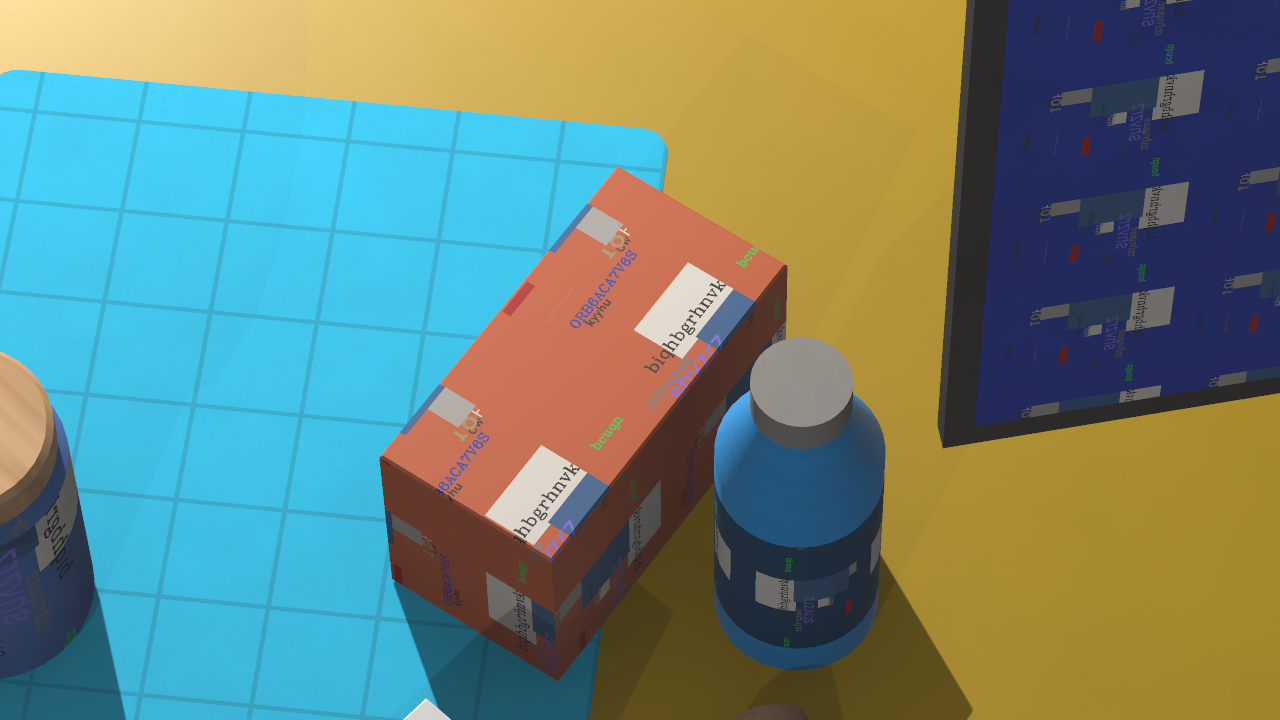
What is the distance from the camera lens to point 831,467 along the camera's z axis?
165.0 centimetres

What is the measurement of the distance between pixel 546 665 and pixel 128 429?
0.524ft

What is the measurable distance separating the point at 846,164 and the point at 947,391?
0.704ft

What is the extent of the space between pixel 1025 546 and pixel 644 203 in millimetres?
162

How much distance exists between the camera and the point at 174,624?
1.75 metres

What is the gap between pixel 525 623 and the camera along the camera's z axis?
1.72m

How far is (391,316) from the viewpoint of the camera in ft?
5.92

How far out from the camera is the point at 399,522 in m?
1.72

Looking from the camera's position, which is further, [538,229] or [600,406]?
[538,229]

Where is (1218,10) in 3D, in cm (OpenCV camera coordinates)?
(15.2, -9.2, 148.0)

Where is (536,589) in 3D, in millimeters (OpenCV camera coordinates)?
(-31, 69, 1693)

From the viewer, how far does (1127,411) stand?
1.66m

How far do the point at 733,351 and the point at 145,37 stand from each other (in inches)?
10.20

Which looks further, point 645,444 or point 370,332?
point 370,332

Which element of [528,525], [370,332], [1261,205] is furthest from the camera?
[370,332]

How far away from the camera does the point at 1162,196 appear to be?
155.7 cm

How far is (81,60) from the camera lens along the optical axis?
1.86 metres
